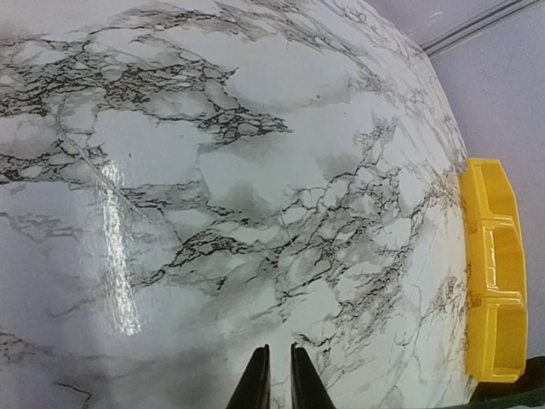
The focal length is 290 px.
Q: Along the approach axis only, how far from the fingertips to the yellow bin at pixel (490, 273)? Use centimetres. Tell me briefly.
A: Looks like 20.3 cm.
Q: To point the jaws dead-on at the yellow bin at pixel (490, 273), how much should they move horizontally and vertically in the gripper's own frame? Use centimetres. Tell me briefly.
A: Shift 30.8 cm right and 13.4 cm down.
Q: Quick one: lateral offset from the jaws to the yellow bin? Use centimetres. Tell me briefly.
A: Something like 30.8 cm right.
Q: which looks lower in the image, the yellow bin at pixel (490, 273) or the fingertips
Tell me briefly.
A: In the image, the fingertips appear lower than the yellow bin at pixel (490, 273).
